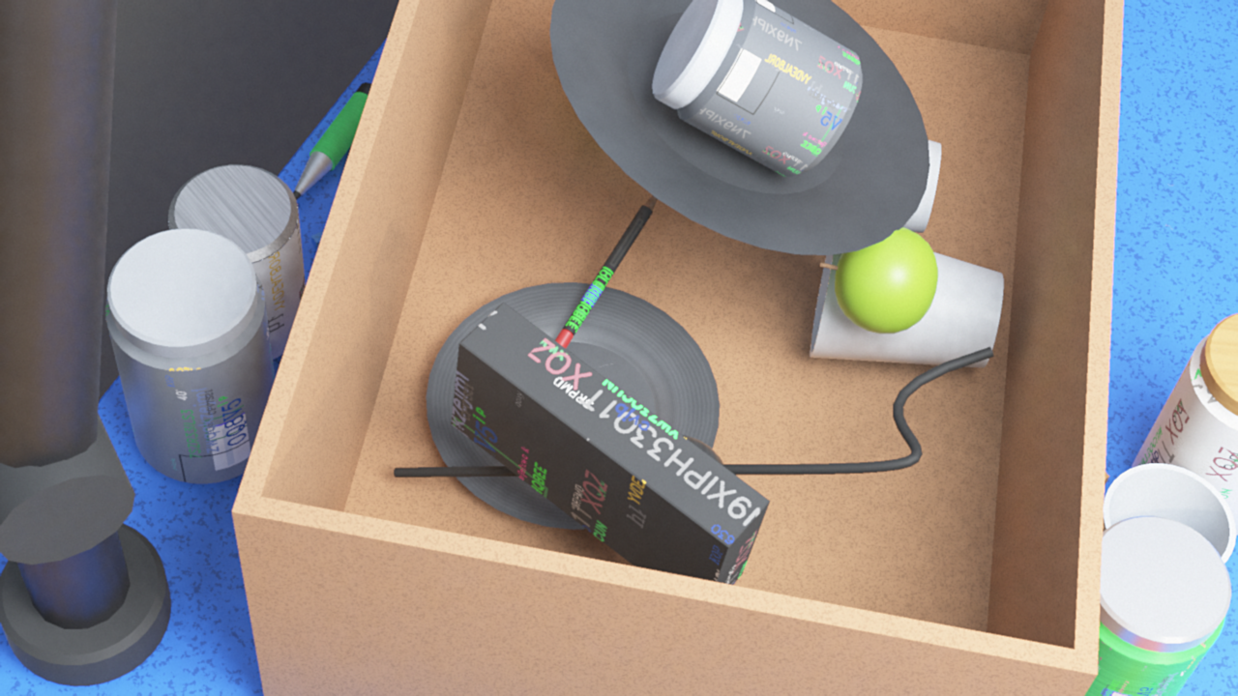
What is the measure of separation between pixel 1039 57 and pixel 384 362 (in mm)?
499

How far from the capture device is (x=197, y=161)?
163.3 cm

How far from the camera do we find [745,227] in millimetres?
1105

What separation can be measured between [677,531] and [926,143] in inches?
12.57

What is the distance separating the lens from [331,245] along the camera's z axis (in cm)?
101.3

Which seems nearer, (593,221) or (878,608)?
(878,608)

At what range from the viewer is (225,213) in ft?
3.797

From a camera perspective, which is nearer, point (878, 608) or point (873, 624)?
point (873, 624)

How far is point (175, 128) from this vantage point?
61.84 inches

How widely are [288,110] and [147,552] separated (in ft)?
2.358

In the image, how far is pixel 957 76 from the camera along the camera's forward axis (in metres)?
1.404

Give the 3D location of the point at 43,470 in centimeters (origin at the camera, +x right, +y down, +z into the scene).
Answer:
(-27.2, 5.8, 94.9)

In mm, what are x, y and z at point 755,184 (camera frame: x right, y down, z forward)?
(78, -93, 1143)

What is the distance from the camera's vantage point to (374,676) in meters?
1.042

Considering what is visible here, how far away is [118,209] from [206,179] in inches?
15.58

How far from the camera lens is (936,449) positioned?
122.8 centimetres

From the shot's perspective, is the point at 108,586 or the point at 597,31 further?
the point at 597,31
